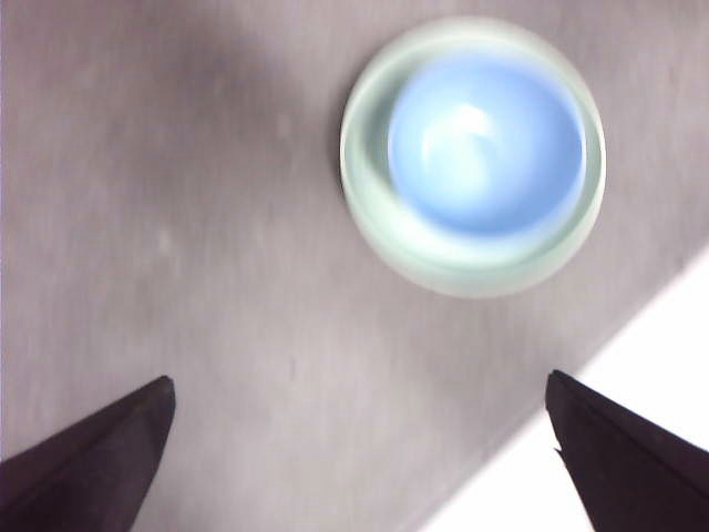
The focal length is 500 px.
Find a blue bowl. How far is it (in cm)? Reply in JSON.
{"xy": [489, 141], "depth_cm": 39.2}
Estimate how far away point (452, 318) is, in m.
0.389
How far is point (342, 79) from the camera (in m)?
0.391
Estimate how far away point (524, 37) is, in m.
0.405
